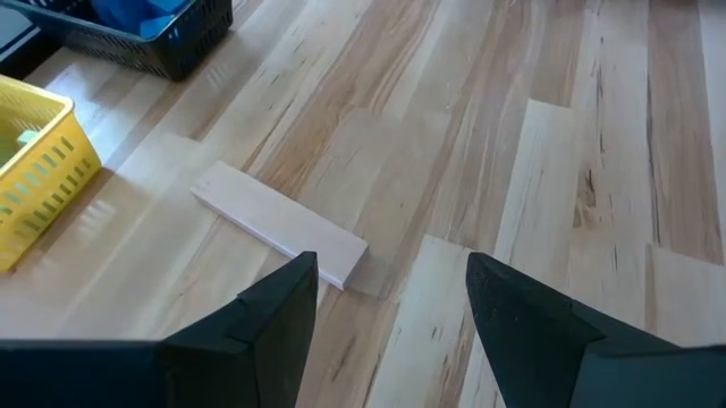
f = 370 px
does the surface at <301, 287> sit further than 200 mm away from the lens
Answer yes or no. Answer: no
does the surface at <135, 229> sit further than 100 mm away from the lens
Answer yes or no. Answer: yes
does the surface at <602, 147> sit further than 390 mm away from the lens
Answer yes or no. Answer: no
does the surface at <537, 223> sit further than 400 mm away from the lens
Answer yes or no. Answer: no
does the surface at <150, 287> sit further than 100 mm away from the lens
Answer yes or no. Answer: yes
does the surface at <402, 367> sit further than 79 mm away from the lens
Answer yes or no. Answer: yes
